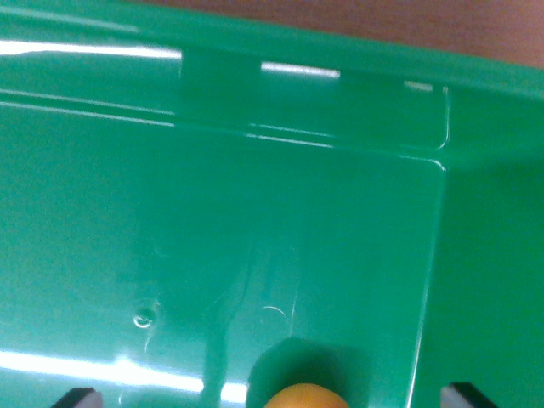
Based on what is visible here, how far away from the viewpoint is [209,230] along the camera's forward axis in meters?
0.30

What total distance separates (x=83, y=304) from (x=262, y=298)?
0.337ft

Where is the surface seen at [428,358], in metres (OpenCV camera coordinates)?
(0.094, 0.092, 0.322)

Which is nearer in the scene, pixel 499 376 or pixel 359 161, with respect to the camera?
pixel 499 376

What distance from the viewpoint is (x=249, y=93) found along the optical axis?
22.8cm

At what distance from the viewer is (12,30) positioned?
180 millimetres

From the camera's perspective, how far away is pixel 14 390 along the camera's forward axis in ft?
0.98

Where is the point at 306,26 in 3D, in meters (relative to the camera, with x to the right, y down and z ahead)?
(0.018, -0.106, 0.304)

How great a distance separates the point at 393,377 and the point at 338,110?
0.597ft

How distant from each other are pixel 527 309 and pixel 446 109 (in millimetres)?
107

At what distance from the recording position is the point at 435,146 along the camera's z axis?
0.974 ft

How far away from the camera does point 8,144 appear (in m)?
0.28

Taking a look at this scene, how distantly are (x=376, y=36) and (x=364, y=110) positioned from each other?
0.10 m

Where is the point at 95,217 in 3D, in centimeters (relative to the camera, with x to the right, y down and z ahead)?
(-10.2, 0.4, 29.5)

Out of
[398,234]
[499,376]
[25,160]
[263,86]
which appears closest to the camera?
[263,86]

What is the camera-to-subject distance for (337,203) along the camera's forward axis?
0.31 meters

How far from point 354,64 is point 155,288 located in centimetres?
18.6

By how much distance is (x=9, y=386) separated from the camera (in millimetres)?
298

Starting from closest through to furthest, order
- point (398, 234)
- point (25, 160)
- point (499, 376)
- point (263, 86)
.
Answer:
point (263, 86) < point (499, 376) < point (25, 160) < point (398, 234)

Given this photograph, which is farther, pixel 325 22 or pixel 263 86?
pixel 325 22

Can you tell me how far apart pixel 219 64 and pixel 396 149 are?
151mm

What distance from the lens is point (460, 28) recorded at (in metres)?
0.32

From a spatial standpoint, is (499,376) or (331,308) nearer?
(499,376)
